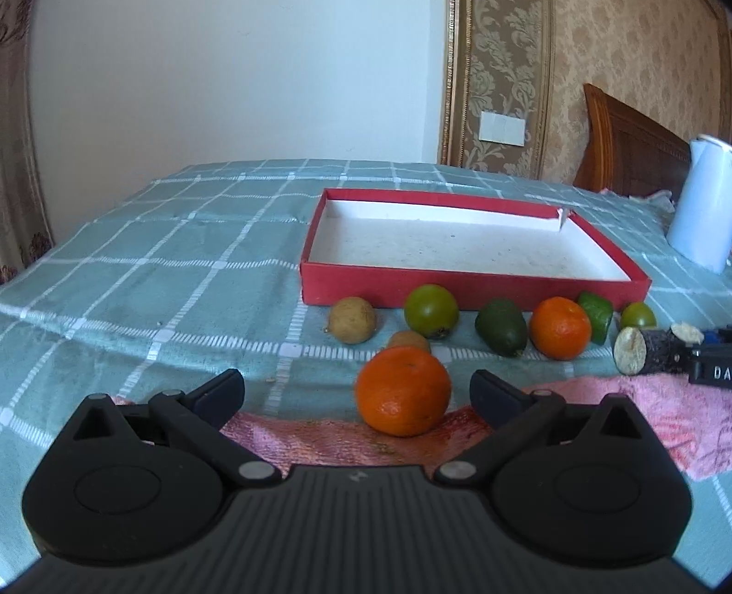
Based on this photo, what's the distance between the spot at (547, 319) and the spot at (467, 251) in cm?
15 cm.
How far into the scene is the spot at (513, 216), counting from the camera in cm?
39 cm.
The spot at (438, 234) to the spot at (284, 352), how far in cm?
23 cm.
